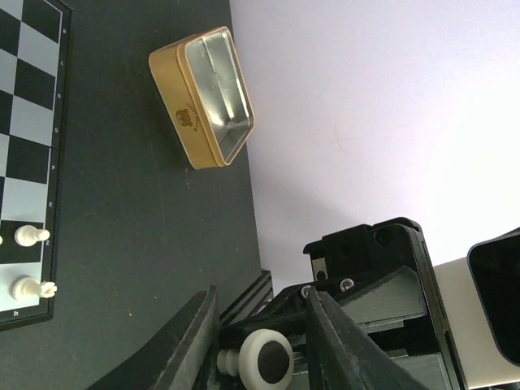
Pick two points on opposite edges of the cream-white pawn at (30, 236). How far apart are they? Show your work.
True size: about 2.4 cm
Opposite edges: (15, 236), (49, 236)
Apparent size = 49 - 15 = 34 px
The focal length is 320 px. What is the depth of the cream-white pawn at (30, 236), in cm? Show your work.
Distance = focal length * true size / apparent size = 320 * 2.4 / 34 = 22.6 cm
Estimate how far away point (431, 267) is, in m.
0.148
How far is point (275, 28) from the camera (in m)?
0.729
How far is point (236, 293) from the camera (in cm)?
61.5
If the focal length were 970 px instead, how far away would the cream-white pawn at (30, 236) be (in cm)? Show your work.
Distance = focal length * true size / apparent size = 970 * 2.4 / 34 = 68.5 cm
